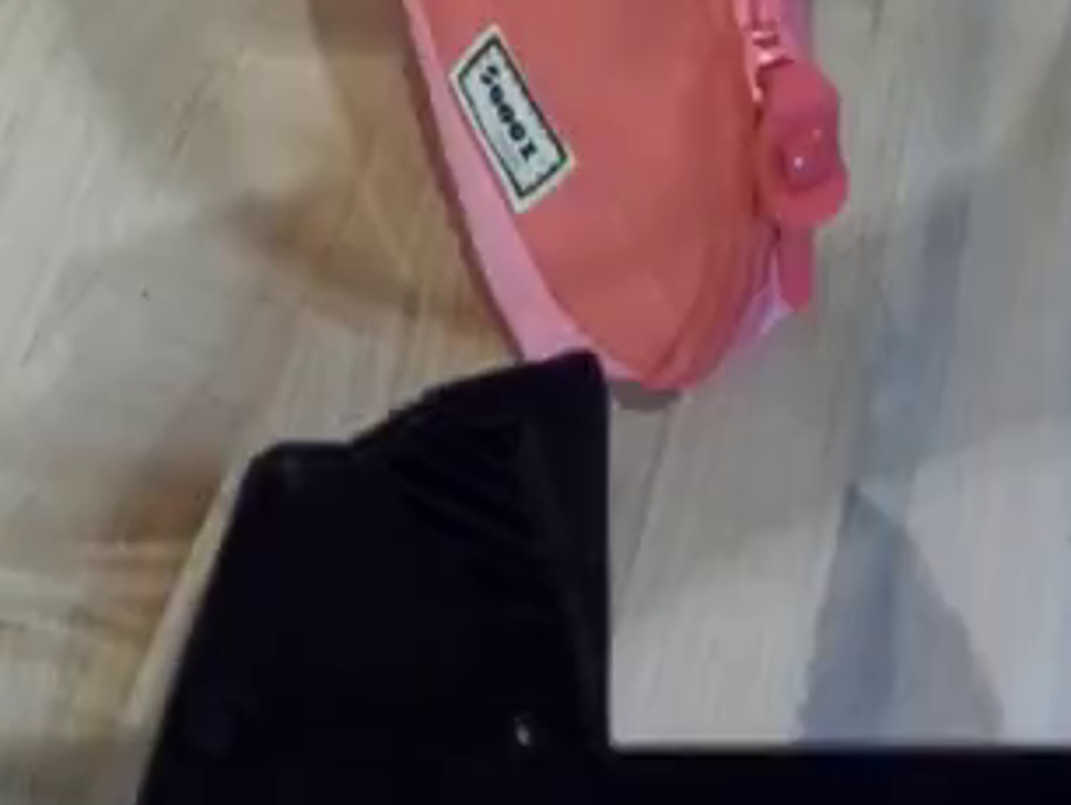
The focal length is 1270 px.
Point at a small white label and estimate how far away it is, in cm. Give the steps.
Position in the image: (530, 155)
Edge pixels: (467, 53), (547, 189)
Span in the image = sqrt((547 - 467)^2 + (189 - 53)^2) = 158 px
Physical span: about 3.5 cm
Depth = focal length * physical span / span in the image = 1270 * 3.5 / 158 = 28.1 cm
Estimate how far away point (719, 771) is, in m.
0.112
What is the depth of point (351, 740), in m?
0.130
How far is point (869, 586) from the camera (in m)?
0.306
